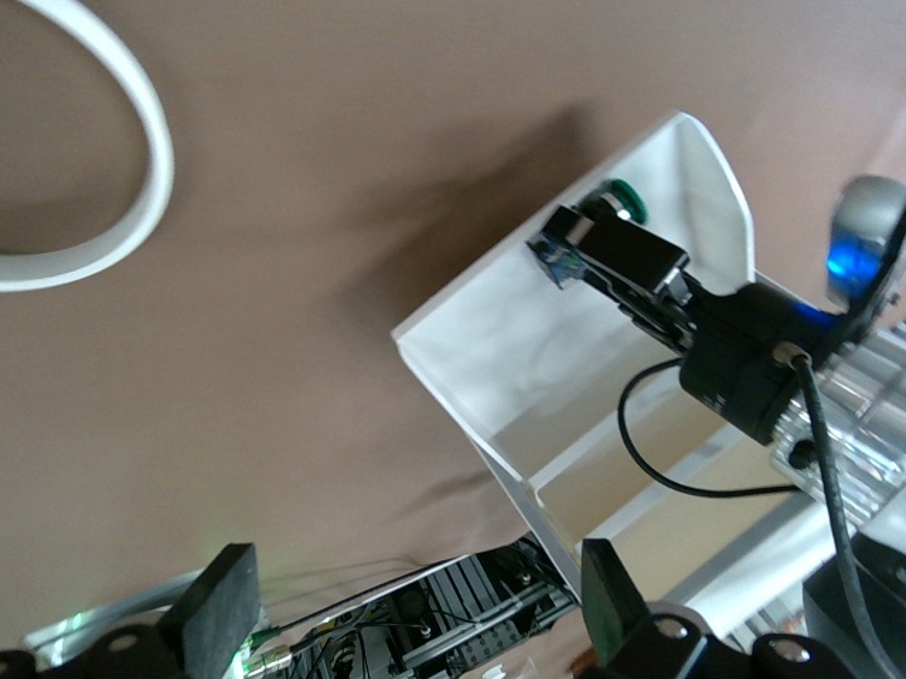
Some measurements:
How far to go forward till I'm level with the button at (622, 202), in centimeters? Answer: 21.5 cm
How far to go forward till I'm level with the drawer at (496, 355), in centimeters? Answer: 30.0 cm
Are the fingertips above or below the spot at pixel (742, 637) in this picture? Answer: above
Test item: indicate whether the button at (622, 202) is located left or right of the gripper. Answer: right
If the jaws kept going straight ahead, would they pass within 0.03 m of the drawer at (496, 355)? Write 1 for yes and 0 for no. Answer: 0
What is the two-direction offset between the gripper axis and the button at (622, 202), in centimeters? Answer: 12.0 cm right, then 13.9 cm up
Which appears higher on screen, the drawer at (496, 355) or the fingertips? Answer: the drawer at (496, 355)
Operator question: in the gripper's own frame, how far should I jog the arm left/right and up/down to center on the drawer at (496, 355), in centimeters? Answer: 4.2 cm right, then 2.8 cm up
